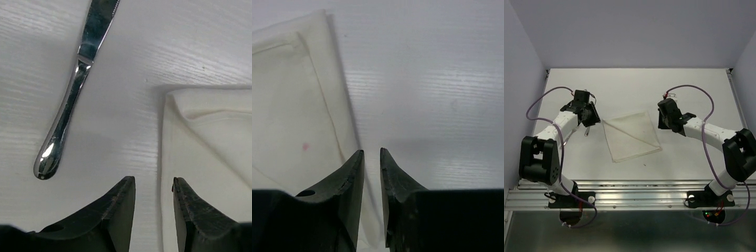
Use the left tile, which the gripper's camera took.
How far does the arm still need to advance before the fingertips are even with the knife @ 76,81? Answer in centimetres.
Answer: roughly 7 cm
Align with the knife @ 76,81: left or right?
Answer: left
